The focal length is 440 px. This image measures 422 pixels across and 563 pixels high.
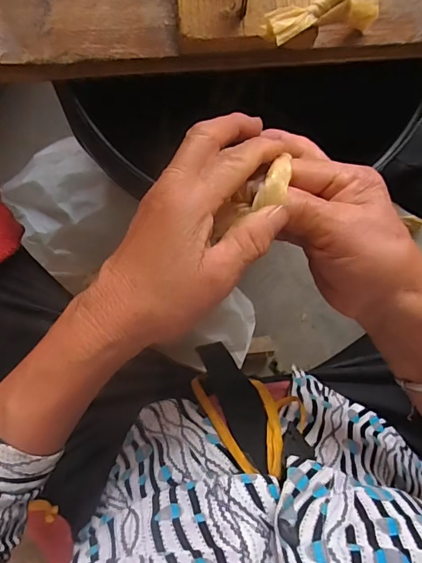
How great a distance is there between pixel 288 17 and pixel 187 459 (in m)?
0.30

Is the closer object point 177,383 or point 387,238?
point 387,238

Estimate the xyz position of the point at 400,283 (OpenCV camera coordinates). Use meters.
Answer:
(0.103, 0.001, 0.242)

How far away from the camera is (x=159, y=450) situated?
32.6 centimetres

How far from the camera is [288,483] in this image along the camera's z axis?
24.1cm

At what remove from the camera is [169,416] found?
35.0 centimetres

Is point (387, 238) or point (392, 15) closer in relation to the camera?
point (387, 238)

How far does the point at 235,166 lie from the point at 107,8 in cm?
15.3

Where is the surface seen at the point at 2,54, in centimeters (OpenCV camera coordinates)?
(-13.2, -14.4, 28.0)

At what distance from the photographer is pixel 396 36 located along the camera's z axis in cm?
32.1

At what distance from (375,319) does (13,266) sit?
280 mm

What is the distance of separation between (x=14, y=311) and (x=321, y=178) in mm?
268

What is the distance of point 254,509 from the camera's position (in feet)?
0.76

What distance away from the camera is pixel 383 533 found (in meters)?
0.22

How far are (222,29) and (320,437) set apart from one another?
29.1 centimetres

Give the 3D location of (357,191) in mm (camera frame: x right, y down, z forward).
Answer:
(84, -51, 257)

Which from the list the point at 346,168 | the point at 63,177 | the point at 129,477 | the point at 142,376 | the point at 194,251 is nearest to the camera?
the point at 194,251

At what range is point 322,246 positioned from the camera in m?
0.25

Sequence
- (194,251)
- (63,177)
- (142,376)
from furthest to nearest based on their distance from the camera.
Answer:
(63,177)
(142,376)
(194,251)

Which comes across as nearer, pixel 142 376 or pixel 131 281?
pixel 131 281

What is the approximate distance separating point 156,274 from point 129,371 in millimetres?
214

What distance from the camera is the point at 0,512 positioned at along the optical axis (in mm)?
242

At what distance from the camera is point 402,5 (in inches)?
12.68
